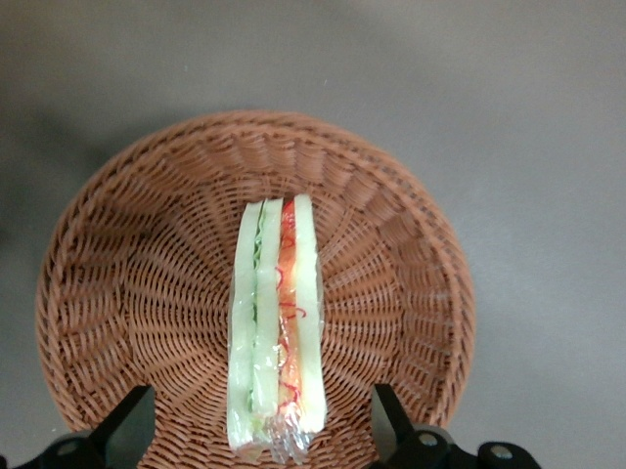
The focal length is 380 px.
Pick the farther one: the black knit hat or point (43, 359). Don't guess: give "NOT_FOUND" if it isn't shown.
NOT_FOUND
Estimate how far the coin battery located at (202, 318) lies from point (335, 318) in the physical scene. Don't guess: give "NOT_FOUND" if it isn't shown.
NOT_FOUND
Give a pixel on the sandwich, and its distance along the optical axis in inches. Don't guess: give "NOT_FOUND" if it isn't shown.
(276, 328), 8.1 inches
